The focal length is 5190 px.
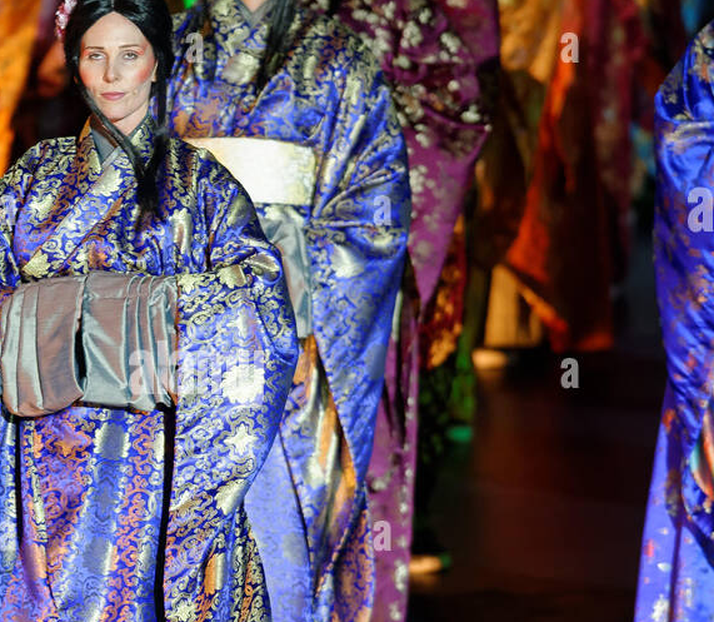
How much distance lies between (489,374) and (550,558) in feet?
19.0

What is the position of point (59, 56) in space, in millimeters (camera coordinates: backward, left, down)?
(-20166, 1157, -987)

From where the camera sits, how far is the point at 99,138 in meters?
8.67

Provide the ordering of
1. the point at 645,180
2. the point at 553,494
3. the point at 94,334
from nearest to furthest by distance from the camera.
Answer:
1. the point at 94,334
2. the point at 553,494
3. the point at 645,180

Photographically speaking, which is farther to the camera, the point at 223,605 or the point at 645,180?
the point at 645,180

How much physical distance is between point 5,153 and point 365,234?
9.30 metres

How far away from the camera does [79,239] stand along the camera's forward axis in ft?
28.2

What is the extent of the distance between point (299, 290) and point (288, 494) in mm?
444

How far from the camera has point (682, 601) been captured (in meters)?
10.7

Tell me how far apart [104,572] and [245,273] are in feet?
1.79

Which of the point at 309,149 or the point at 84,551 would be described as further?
the point at 309,149

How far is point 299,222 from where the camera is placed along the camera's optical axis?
1068 cm

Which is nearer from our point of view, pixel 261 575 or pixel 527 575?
pixel 261 575

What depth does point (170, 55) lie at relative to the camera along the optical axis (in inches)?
344

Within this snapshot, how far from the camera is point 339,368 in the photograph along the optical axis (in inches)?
435

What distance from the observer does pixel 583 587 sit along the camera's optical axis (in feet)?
46.0

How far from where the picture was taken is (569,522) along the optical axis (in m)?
15.5

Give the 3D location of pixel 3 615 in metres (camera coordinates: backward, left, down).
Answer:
(-8.62, 0.59, 0.51)

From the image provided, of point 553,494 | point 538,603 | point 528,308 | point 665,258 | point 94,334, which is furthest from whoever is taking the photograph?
point 528,308

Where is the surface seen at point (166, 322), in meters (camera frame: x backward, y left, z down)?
(-8.42, 0.31, 0.02)

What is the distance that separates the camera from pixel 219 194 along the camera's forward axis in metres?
8.69

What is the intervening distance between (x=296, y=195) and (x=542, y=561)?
4.01m

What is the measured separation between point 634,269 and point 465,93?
11237 mm
